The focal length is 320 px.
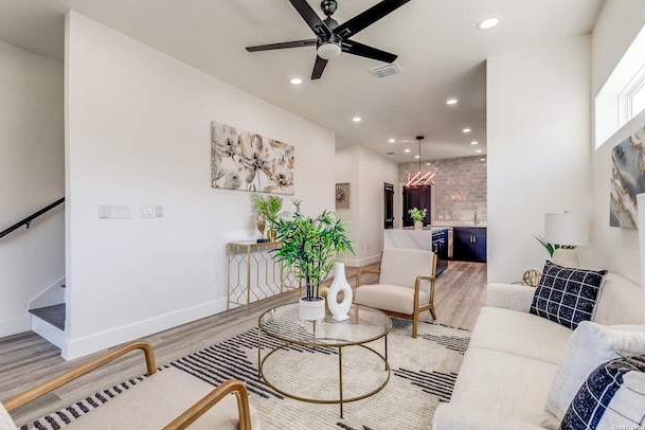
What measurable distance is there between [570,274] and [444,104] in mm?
3095

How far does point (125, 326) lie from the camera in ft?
9.41

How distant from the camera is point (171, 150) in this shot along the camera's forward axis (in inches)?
128

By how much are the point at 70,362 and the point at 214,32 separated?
293 cm

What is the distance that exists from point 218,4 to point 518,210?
10.5ft

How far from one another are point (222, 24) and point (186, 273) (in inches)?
95.3

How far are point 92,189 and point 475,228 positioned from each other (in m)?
7.55

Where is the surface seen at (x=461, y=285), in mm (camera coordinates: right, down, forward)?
(2209, 1122, 5165)

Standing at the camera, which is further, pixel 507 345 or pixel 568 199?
pixel 568 199

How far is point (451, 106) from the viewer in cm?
464

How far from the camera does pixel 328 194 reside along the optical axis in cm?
566

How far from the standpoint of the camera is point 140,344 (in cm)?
138

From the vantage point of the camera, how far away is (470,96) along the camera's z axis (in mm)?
4294

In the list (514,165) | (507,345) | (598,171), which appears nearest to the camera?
(507,345)

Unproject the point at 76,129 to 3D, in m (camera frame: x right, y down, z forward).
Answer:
(-1.98, -0.69, 2.54)

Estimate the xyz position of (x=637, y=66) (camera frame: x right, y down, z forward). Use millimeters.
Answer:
(2108, -998, 2173)

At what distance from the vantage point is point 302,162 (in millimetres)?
5076

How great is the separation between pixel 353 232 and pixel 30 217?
526 centimetres

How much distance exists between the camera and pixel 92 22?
261 cm

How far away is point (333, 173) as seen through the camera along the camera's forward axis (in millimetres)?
5819

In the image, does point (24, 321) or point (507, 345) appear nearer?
point (507, 345)

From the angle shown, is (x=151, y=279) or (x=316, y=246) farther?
(x=151, y=279)

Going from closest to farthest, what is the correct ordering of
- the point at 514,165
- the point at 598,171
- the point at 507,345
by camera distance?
the point at 507,345 → the point at 598,171 → the point at 514,165
